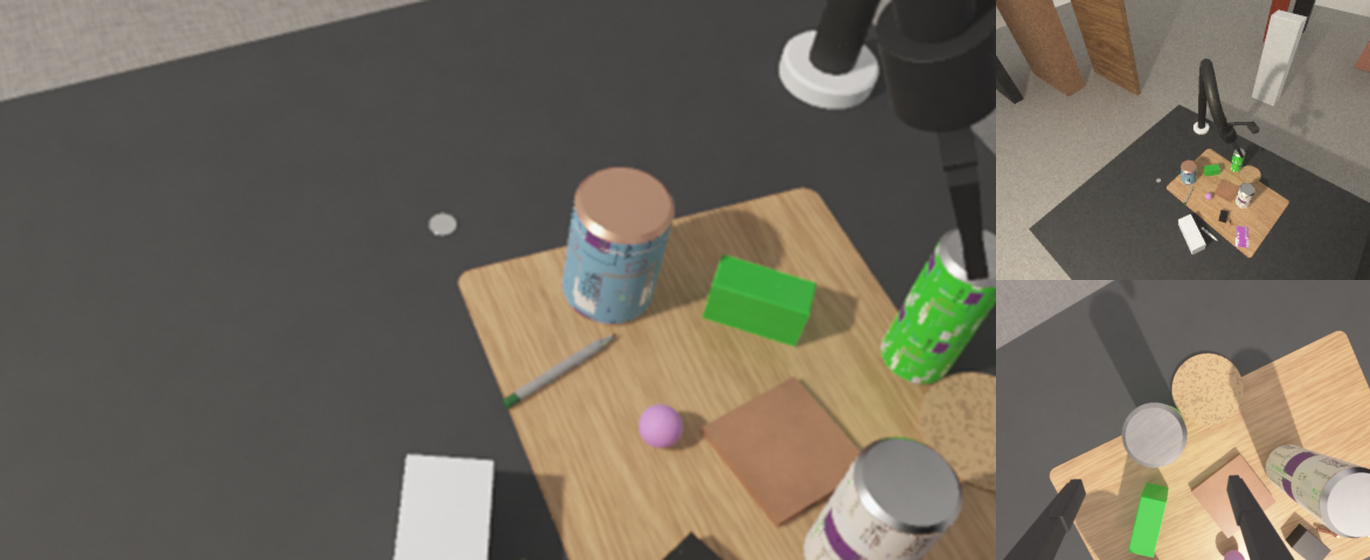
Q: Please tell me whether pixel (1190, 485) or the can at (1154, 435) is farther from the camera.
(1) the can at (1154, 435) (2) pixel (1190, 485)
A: (2) pixel (1190, 485)
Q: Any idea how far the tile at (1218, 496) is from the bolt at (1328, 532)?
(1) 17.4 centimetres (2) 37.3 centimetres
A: (1) 17.4 centimetres
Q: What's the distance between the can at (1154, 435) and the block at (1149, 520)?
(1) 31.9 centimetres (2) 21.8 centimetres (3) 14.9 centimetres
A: (3) 14.9 centimetres
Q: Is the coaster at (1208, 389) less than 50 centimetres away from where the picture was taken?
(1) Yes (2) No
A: (1) Yes
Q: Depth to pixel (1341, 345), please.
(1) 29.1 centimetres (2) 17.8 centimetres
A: (1) 29.1 centimetres
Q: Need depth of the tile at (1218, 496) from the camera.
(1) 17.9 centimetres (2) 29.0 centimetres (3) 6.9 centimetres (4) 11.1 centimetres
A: (2) 29.0 centimetres
